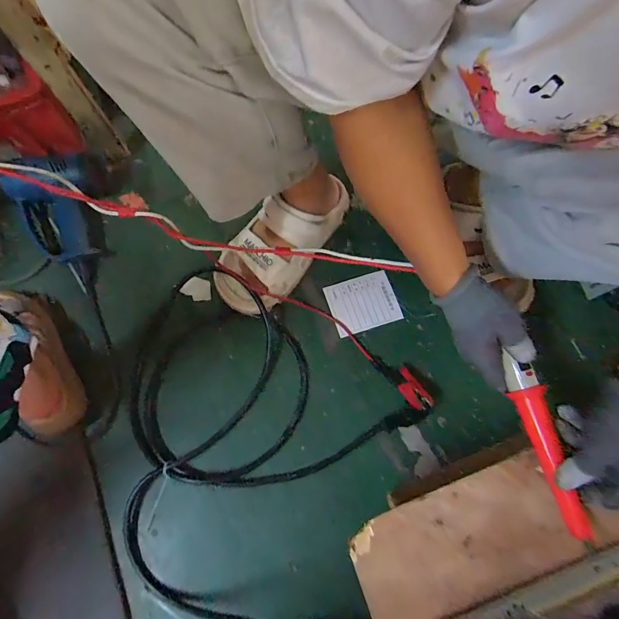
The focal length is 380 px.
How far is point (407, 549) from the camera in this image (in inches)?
15.30

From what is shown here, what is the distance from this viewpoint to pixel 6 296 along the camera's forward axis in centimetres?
58.2

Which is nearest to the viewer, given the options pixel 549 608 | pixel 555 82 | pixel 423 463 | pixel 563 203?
pixel 555 82

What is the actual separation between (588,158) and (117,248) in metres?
0.630

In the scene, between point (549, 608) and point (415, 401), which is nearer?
point (549, 608)

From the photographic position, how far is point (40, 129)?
62.8 centimetres

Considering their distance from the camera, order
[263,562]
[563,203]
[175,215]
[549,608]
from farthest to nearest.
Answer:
[175,215], [263,562], [549,608], [563,203]

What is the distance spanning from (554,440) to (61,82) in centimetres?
77.1

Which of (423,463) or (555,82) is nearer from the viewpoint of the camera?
(555,82)

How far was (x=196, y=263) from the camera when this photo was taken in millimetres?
604

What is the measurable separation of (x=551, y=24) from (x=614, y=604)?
45.7 cm

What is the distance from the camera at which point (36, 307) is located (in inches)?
23.05

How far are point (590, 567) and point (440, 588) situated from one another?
150mm

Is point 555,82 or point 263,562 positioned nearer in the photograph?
point 555,82

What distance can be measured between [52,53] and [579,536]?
33.68 inches

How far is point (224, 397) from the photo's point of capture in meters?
0.575

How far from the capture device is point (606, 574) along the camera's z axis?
14.48 inches

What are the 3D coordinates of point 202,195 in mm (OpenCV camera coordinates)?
(-126, -133, 440)

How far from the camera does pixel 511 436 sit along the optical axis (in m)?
0.548

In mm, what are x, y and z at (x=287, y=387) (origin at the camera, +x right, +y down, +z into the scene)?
(-34, 119, 576)

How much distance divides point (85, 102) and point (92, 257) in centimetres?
23.2

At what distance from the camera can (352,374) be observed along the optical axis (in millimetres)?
584

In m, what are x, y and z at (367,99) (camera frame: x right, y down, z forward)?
(0.042, -0.153, 0.274)
